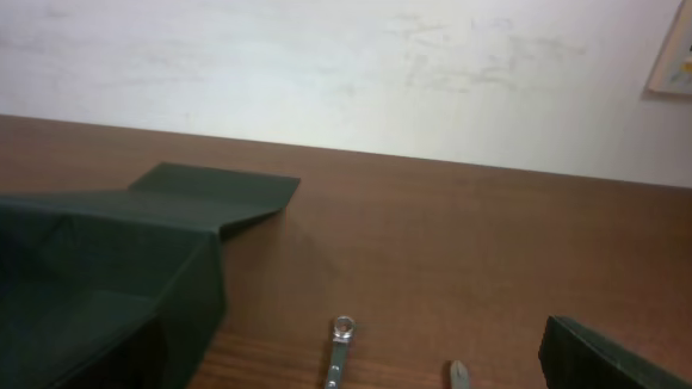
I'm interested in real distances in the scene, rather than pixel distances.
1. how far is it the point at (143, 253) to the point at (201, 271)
Roughly 0.069 m in a straight line.
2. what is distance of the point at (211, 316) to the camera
About 0.296 m from the camera.
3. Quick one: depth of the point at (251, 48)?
0.581 m from the camera.
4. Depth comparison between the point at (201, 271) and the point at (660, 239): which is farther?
It's the point at (660, 239).
